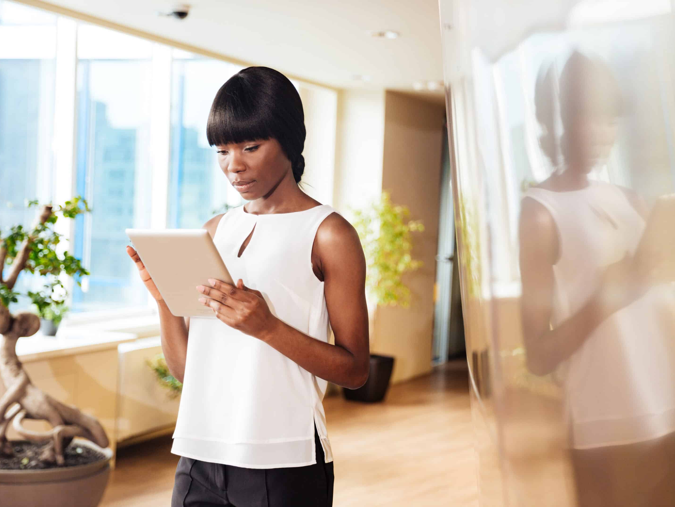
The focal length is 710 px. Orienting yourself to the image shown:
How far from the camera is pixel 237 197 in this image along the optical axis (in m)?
5.09

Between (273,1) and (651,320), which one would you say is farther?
(273,1)

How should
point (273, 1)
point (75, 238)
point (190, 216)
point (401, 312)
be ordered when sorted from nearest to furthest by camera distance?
1. point (273, 1)
2. point (75, 238)
3. point (190, 216)
4. point (401, 312)

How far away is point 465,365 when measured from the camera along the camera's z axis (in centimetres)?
688

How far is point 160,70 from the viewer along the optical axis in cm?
452

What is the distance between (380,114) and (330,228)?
186 inches

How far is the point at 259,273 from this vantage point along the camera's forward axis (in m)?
1.01

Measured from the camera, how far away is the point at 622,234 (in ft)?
1.49

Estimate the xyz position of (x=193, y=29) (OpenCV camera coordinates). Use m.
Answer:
(-0.79, -1.23, 3.89)

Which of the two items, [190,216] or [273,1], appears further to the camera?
[190,216]

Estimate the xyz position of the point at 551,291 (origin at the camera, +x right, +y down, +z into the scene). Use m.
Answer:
(0.14, 0.03, 0.47)

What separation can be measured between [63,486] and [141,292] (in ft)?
7.51

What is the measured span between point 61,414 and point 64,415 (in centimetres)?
1

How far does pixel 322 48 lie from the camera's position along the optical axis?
13.9 feet

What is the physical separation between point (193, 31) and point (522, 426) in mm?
3827

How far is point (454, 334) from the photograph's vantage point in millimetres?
7382

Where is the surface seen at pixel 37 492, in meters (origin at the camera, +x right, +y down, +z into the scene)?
(-1.03, 0.82, 2.43)

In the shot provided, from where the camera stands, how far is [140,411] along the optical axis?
12.2 ft

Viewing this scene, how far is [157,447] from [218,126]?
11.2ft

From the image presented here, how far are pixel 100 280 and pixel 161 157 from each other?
858mm

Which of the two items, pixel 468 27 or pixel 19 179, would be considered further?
pixel 19 179

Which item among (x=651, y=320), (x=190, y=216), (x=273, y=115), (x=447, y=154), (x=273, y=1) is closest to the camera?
(x=651, y=320)

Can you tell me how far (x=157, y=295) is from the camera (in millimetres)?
1102
